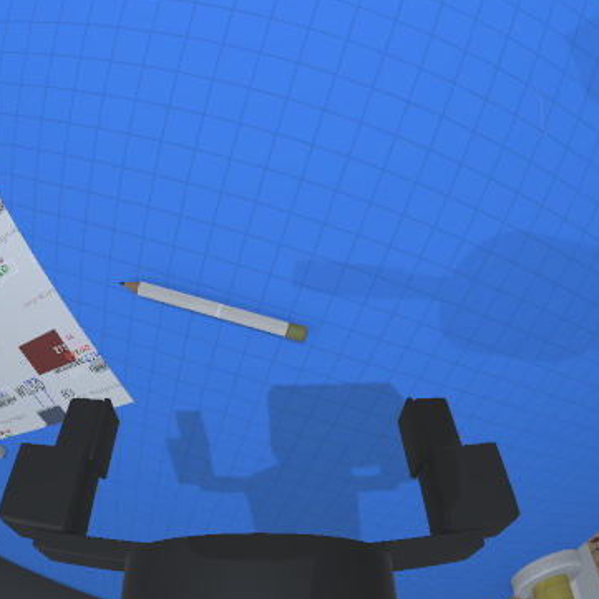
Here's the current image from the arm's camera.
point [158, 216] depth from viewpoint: 19.1 centimeters
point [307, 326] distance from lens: 21.8 centimeters
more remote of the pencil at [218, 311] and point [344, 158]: the pencil at [218, 311]
